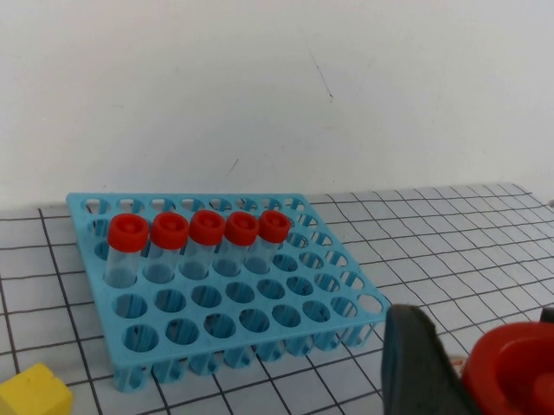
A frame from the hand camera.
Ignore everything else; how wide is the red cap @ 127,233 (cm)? Approximately 2.8 cm
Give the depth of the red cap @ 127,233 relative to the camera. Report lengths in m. Approximately 0.405 m
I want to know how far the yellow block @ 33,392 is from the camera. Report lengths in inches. Approximately 14.1 in
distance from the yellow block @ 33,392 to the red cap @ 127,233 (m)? Approximately 0.126 m
